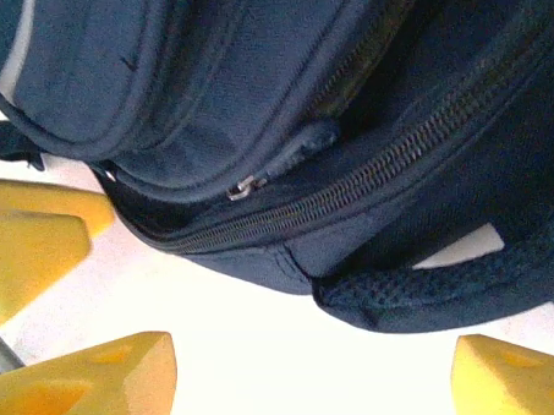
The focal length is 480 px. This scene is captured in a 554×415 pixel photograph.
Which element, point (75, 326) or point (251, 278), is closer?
point (251, 278)

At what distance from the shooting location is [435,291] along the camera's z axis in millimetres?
129

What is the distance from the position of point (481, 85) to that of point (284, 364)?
16.9 cm

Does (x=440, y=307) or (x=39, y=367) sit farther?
(x=440, y=307)

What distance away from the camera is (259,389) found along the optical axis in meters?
0.244

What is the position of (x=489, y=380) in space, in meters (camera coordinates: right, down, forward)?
(0.034, 0.027, 0.076)

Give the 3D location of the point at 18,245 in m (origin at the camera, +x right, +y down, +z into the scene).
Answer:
(-0.082, 0.012, 0.159)

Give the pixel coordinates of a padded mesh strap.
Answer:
(469, 279)

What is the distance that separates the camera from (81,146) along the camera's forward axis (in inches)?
6.17

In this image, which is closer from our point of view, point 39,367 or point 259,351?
point 39,367

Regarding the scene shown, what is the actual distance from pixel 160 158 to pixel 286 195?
43 mm

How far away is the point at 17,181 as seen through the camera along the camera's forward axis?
24.4 centimetres

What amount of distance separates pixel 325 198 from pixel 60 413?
0.078 meters

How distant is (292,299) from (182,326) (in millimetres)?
86

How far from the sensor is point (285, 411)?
0.235 m

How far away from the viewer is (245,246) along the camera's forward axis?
0.503 feet

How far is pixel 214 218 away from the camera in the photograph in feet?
0.515

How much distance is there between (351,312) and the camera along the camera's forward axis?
14.7 cm

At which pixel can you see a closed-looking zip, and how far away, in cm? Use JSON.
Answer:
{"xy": [409, 153], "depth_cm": 11.2}
